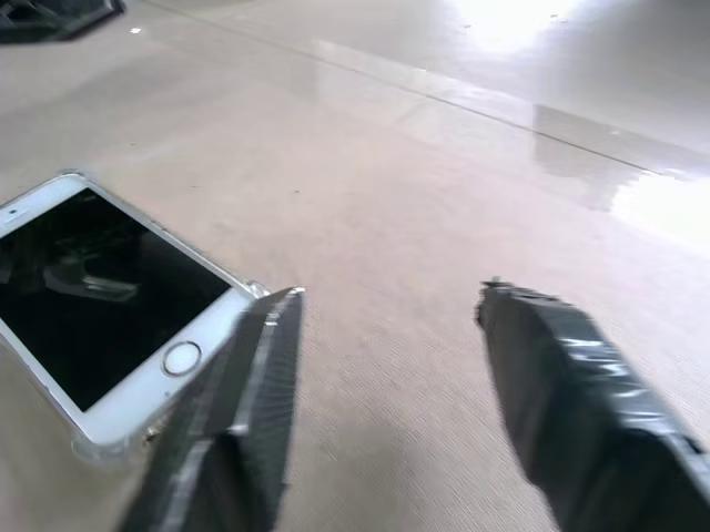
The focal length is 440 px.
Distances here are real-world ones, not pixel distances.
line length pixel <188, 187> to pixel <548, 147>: 159 millimeters.
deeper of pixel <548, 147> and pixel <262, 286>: Pixel <548, 147>.
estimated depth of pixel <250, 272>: 155 millimeters.
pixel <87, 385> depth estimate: 116 millimeters.
